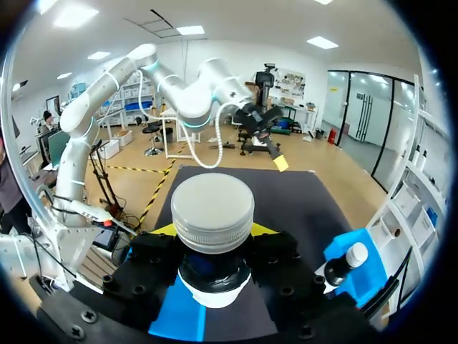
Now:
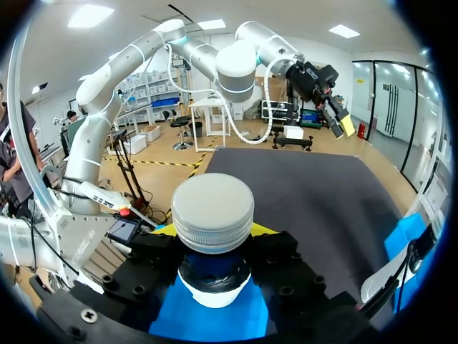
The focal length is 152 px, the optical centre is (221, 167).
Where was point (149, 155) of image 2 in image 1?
[122, 160]
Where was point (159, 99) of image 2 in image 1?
[133, 103]
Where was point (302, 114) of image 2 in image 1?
hidden
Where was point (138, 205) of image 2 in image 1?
[113, 211]
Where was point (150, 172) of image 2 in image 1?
[123, 178]
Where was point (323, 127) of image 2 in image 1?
[292, 133]
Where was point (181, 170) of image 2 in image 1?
[152, 177]
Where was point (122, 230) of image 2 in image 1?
[101, 236]
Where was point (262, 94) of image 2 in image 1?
hidden
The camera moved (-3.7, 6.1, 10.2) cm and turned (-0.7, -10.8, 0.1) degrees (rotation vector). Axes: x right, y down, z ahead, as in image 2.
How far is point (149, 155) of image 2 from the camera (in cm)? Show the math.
Same point in image 1: (122, 160)
Lens distortion: too large to triangulate
Depth by eye ≈ 226.9 cm
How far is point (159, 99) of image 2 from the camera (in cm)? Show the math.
Same point in image 1: (133, 103)
Lens distortion: too large to triangulate
Depth by eye ≈ 364.3 cm
